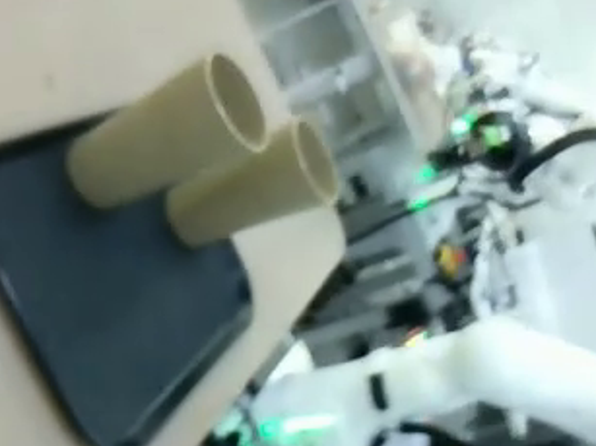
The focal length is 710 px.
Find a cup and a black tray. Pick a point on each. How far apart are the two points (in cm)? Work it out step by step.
Cup: pixel (200, 123), depth ≈ 52.2 cm
Black tray: pixel (127, 313), depth ≈ 61.1 cm
Offset across the image ≈ 15.8 cm
Depth offset = 61.1 - 52.2 = 8.9 cm
Distance = √(offset across the image² + depth offset²) = √(15.8² + 8.9²) = 18.1 cm
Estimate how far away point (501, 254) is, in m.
2.685
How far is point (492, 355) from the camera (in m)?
0.874
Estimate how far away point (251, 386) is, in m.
1.021
